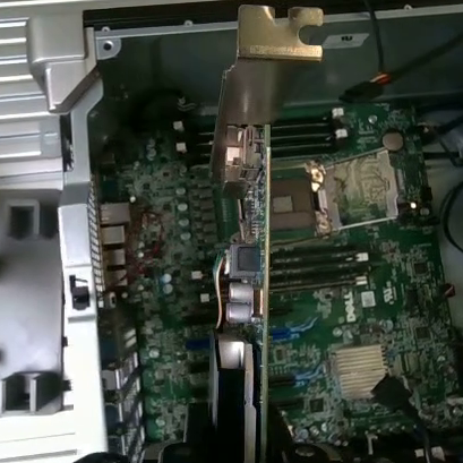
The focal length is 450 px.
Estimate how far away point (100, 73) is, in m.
0.276
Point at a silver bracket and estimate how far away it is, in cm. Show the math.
Position in the image: (60, 45)
Edges: (58, 15), (66, 112)
Size in the image = sqrt((66 - 58)^2 + (112 - 15)^2) = 97 px
True size ≈ 5.7 cm
Depth = focal length * true size / size in the image = 450 * 5.7 / 97 = 26.4 cm
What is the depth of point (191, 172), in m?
0.411
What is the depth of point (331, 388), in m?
0.392
